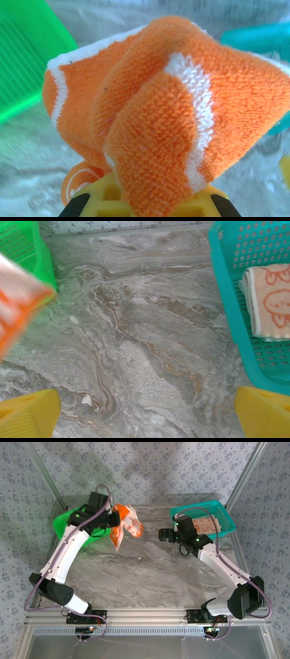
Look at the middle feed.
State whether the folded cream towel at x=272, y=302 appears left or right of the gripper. right
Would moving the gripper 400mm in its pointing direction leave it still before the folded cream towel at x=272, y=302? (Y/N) N
